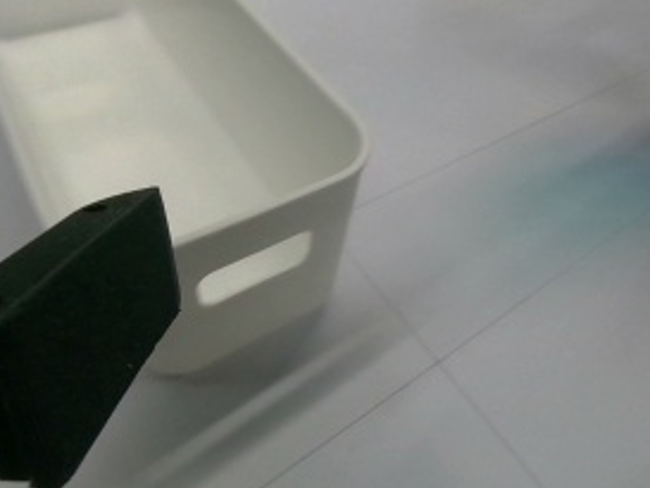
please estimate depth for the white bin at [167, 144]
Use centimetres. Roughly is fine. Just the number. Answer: 30
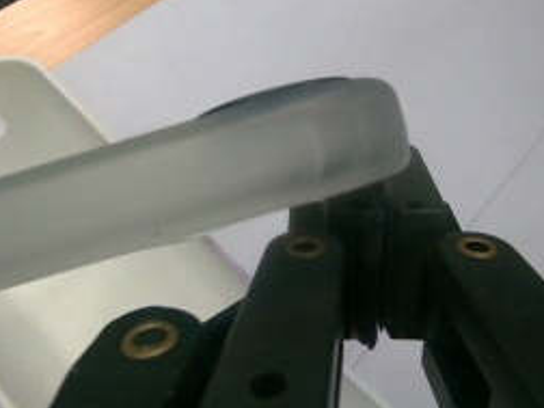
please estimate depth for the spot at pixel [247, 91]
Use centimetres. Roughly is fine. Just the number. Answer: 36
